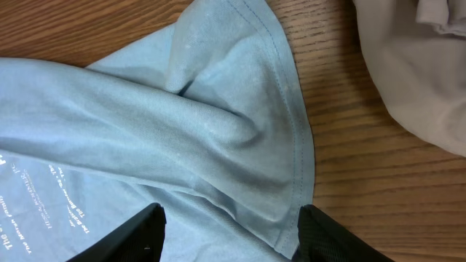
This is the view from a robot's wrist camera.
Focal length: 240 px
In gripper terms, how much left/right and up/down until the tool tip points at the beige garment @ (415, 57)? Reply in plain English.
Answer: 0.081 m to the right and 0.058 m up to line up with the beige garment @ (415, 57).
fingertips to the beige garment @ (415, 57), forward component along the tool axis only? Tell me briefly.
Answer: Looks like 0.035 m.
